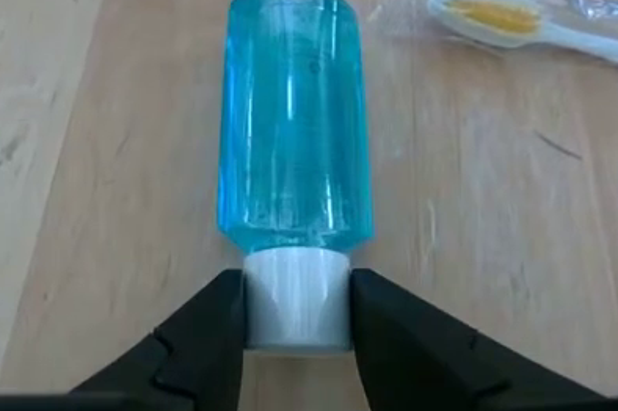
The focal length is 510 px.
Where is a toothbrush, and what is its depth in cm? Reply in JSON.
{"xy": [499, 19], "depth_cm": 14.0}
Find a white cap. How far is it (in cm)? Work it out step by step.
Pixel: (297, 276)
Opposite edges: (296, 248), (298, 353)
Span in the image = √((298 - 296)² + (353 - 248)²) = 105 px
Real span ≈ 2.0 cm
Depth = focal length · real span / span in the image = 510 · 2.0 / 105 = 9.7 cm
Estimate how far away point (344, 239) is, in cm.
10.3
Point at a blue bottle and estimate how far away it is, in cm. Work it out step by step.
Pixel: (294, 156)
Opposite edges: (220, 168), (369, 168)
Span in the image = 369 - 220 = 149 px
Real span ≈ 3.2 cm
Depth = focal length · real span / span in the image = 510 · 3.2 / 149 = 11.0 cm
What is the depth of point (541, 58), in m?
0.14
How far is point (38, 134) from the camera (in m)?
0.14
